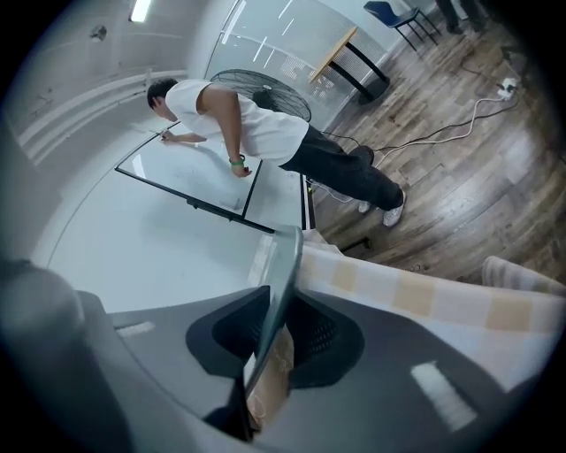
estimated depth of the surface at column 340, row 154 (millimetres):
581
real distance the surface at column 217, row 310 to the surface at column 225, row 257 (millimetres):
872
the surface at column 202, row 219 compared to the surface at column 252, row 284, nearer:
surface at column 252, row 284
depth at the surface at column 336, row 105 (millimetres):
1716
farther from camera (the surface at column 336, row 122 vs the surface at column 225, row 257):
surface at column 336, row 122
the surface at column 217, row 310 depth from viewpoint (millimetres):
62
